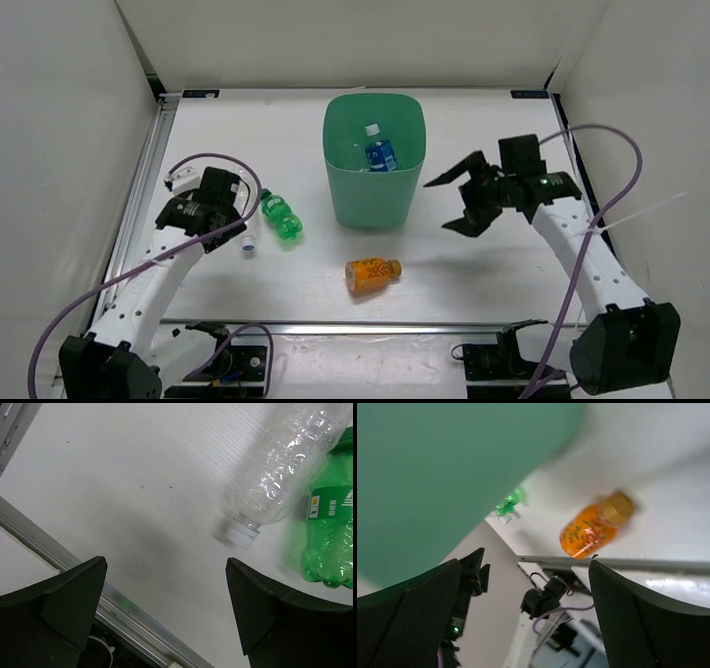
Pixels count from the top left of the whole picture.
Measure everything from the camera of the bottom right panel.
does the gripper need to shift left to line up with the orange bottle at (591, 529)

No

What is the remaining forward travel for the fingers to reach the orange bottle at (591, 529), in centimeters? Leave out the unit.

11.7

